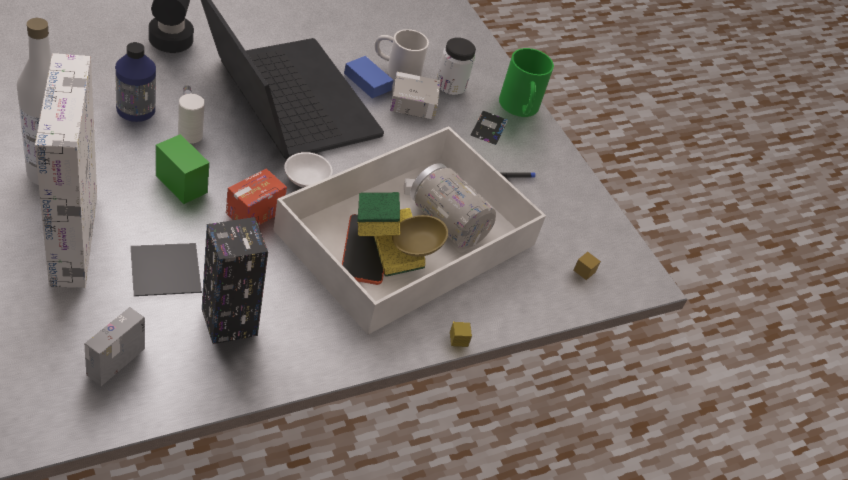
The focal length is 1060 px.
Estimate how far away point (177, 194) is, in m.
1.78
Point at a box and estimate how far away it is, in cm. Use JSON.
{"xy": [115, 346], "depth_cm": 148.6}
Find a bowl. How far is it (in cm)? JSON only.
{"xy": [307, 168], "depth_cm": 189.3}
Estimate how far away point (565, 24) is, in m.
3.90
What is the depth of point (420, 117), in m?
2.06
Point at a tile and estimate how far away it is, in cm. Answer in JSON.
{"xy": [165, 269], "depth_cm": 167.7}
